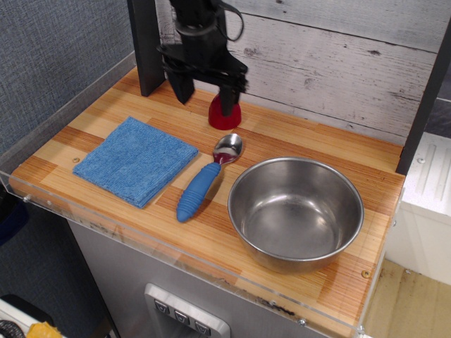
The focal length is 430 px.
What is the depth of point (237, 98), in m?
0.478
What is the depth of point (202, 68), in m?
0.434
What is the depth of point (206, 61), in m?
0.424
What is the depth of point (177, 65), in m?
0.461
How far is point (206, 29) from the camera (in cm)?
39.5
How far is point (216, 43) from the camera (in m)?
0.428
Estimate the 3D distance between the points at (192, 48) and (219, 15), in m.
0.041
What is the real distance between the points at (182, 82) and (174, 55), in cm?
3.6
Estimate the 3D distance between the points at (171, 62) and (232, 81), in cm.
7.2
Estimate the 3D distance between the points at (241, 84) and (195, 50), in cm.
5.8
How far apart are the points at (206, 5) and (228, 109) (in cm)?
11.7
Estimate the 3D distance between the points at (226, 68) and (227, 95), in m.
0.029
